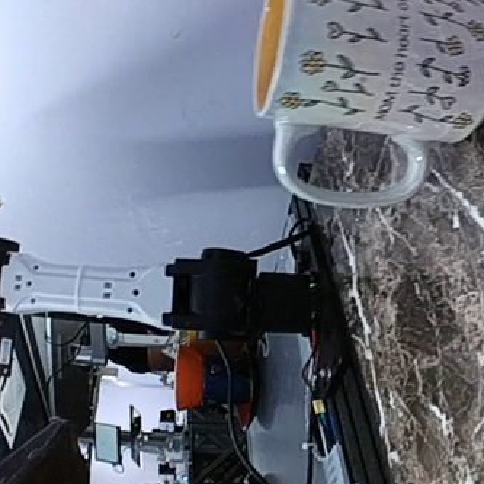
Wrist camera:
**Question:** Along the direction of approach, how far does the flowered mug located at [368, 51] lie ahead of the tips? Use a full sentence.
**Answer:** Projected onto the approach axis, the distance from the fingertips to the flowered mug located at [368, 51] comes to 0.165 m.

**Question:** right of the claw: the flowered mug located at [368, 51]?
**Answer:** yes

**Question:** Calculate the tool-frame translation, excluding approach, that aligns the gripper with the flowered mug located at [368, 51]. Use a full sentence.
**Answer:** The alignment correction needed for the flowered mug located at [368, 51] in the gripper's own frame is 0.033 m right and 0.056 m up.

